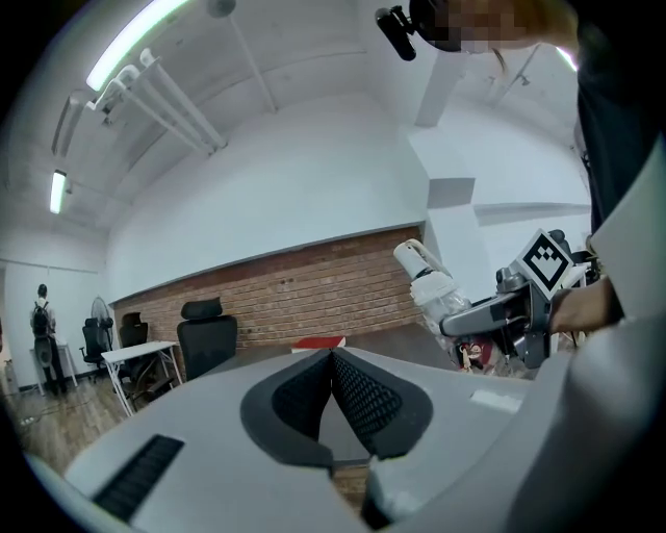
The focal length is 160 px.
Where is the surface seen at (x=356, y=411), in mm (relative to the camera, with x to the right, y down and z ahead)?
(15, 84, 72)

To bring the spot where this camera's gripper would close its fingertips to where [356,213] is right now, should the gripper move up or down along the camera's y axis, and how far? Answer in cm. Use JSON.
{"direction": "up", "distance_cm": 44.1}

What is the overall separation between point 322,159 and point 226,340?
166.5 cm

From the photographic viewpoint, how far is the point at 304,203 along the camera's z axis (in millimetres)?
1150

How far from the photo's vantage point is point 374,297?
1.159 meters

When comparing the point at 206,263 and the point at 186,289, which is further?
the point at 186,289

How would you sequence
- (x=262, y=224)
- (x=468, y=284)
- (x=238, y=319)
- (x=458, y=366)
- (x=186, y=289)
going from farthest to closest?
(x=186, y=289) → (x=238, y=319) → (x=262, y=224) → (x=468, y=284) → (x=458, y=366)

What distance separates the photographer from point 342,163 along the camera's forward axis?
45.22 inches

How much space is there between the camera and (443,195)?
0.911m

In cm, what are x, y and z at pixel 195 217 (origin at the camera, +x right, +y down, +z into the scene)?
(-141.3, -52.7, 129.5)

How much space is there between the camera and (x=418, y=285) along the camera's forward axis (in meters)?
0.223

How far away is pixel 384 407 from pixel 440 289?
20.1 cm

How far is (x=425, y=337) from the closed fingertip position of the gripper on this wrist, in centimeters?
80.8

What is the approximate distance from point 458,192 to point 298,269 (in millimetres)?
1355

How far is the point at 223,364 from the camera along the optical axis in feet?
2.449

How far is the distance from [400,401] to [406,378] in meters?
0.016

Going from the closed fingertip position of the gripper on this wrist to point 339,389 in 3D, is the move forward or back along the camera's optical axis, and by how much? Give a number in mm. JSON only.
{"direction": "back", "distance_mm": 19}

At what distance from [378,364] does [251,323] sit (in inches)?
57.21

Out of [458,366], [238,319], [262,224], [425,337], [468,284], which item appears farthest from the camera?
[238,319]

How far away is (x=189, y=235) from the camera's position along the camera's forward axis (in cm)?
128.1

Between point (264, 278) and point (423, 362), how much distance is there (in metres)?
1.235

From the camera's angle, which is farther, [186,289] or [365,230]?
[186,289]

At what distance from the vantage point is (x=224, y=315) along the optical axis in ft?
3.682

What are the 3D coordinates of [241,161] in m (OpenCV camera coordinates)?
(-0.901, -1.070, 1.290)

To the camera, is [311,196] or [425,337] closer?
[425,337]

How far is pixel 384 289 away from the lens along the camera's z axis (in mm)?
1155

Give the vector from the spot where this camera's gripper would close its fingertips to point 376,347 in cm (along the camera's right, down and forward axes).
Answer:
(22.4, 35.9, 63.8)
